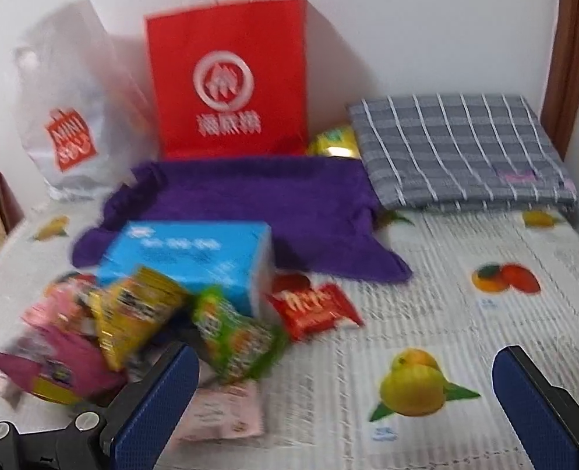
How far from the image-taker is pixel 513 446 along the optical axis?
0.183m

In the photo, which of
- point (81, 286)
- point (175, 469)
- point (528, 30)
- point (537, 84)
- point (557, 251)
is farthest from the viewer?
point (537, 84)

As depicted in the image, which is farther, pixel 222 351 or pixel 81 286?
pixel 81 286

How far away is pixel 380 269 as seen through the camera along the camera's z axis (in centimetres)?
33.9

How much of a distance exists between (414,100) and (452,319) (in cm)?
39.0

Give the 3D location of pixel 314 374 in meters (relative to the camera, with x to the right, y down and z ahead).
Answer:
(0.017, 0.108, 0.265)

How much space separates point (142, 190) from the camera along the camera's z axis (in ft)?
1.626

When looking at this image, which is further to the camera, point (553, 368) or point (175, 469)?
point (553, 368)

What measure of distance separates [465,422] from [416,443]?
1.59 inches

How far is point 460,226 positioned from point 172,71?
451mm

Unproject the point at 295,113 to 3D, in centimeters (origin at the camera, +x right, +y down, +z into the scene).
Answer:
(0.5, -17.4, 49.6)

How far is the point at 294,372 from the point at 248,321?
0.181 feet

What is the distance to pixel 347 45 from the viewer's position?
52.3 centimetres

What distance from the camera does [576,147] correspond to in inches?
19.36

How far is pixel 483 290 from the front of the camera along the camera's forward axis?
316 millimetres

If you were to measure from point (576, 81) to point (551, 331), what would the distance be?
49.0cm

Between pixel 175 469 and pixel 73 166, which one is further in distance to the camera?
pixel 73 166

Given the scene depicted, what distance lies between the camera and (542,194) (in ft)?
1.379

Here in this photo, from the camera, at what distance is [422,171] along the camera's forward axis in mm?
458

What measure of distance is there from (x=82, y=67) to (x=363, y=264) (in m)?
0.475

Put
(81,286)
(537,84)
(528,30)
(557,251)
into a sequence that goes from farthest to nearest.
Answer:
(537,84)
(528,30)
(557,251)
(81,286)

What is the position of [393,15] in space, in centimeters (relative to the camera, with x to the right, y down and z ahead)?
(15.3, -35.7, 48.4)

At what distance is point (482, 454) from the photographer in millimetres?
185
